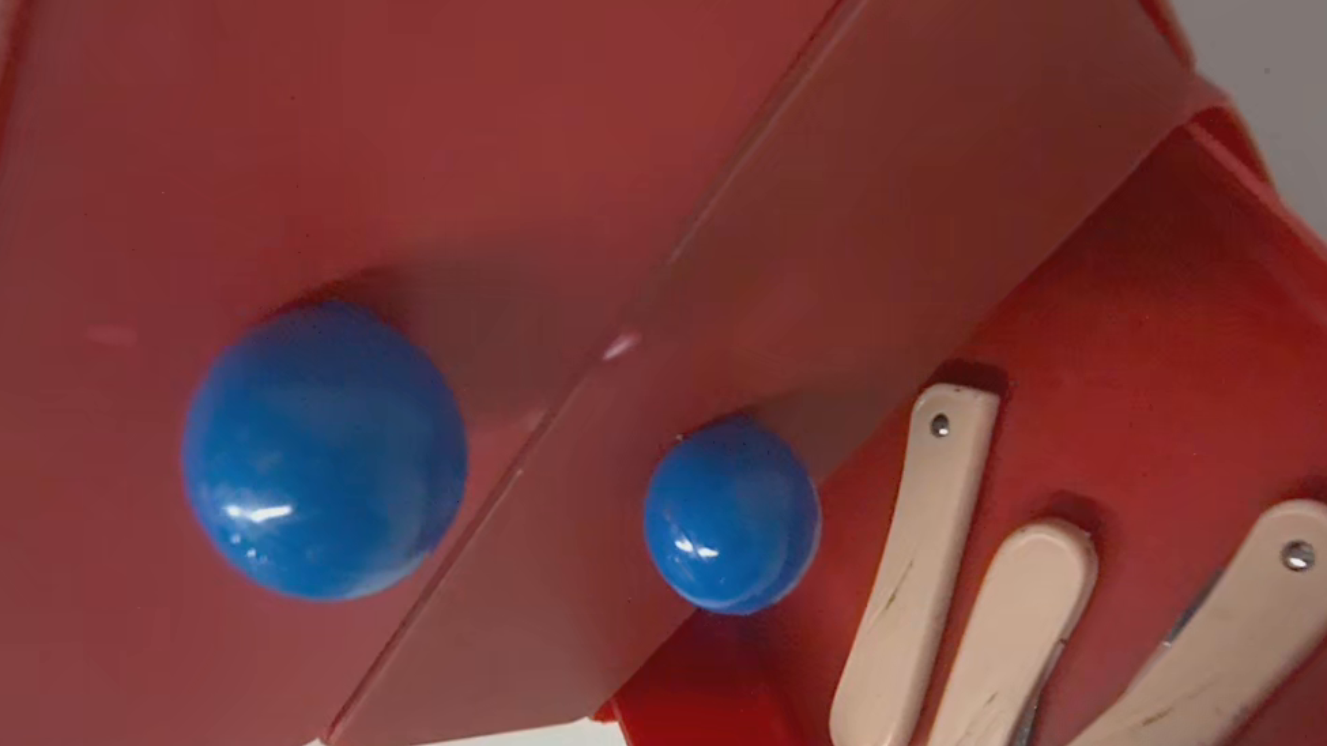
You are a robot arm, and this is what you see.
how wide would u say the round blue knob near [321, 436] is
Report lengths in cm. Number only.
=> 3.1
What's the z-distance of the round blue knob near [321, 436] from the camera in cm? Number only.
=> 9.6
